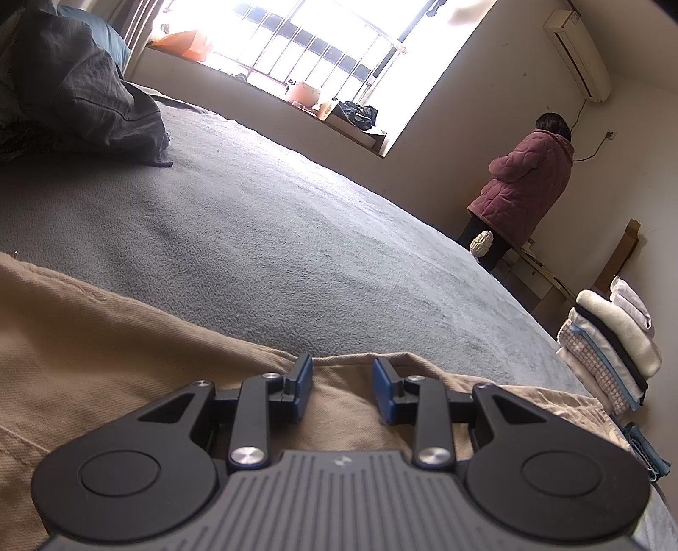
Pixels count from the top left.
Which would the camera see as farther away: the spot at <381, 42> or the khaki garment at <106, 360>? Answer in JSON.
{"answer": "spot at <381, 42>"}
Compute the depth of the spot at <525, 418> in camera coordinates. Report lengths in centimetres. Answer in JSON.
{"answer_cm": 7.0}
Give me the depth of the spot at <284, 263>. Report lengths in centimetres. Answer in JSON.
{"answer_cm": 22.1}
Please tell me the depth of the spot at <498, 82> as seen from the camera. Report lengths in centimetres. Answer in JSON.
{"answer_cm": 133.3}
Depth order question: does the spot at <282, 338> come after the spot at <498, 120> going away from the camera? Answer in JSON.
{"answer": false}
